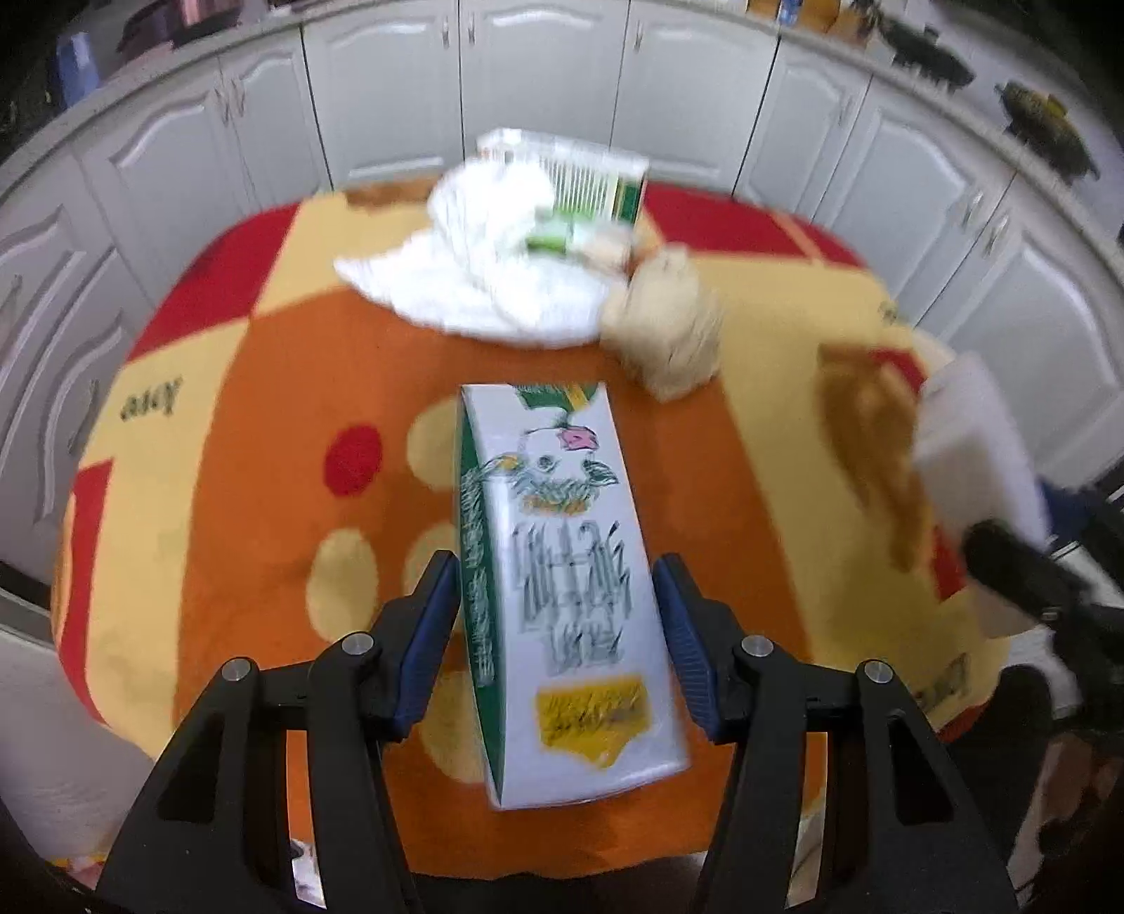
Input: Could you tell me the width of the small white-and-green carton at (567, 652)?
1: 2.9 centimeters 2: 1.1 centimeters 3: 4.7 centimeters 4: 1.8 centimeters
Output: 3: 4.7 centimeters
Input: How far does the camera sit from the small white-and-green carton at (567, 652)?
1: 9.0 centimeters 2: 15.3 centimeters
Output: 1: 9.0 centimeters
